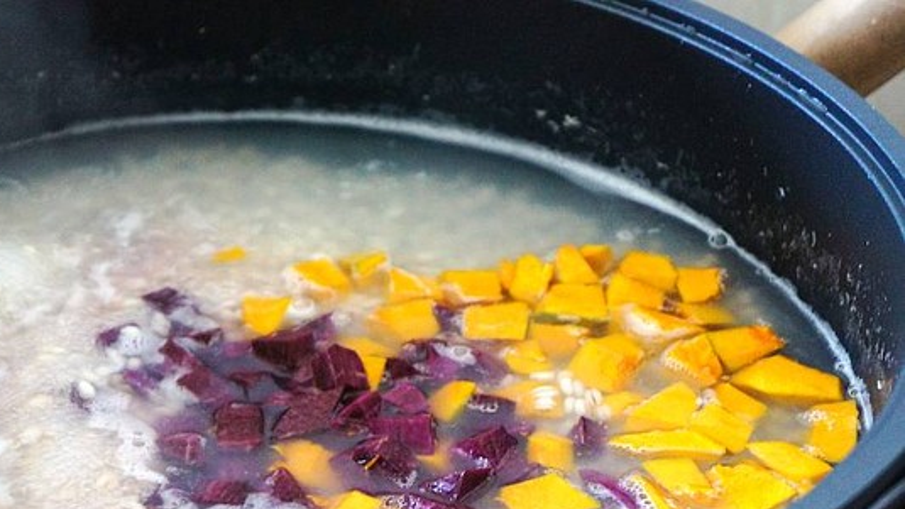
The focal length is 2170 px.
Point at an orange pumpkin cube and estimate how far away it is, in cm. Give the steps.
Location: (789, 381)
Edges: (734, 372), (841, 389)
Apparent size = √((841 − 734)² + (389 − 372)²) = 108 px
Actual size ≈ 2.3 cm
Depth = focal length × actual size / apparent size = 2170 × 2.3 / 108 = 46.2 cm
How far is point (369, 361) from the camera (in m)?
0.470
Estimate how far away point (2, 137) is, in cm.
55.3
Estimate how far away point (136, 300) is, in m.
0.496
